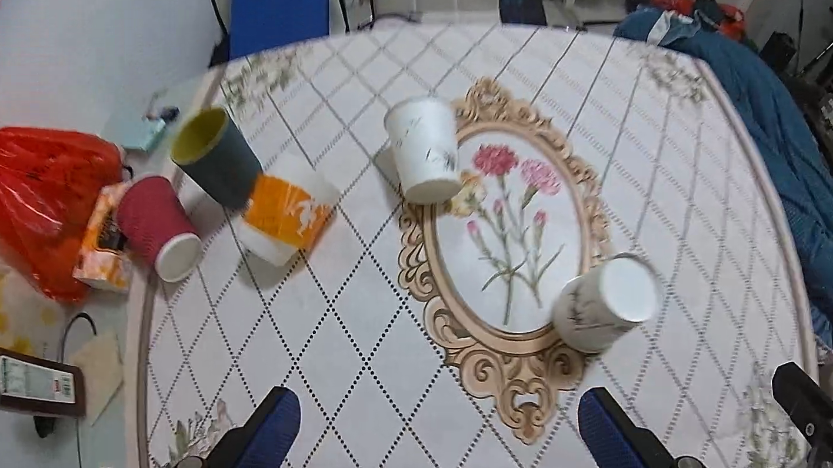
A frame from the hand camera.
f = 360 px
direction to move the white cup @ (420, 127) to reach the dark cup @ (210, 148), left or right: left
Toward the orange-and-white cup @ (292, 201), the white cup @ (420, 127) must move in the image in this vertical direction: down.
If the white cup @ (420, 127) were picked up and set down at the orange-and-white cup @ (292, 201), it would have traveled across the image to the left.
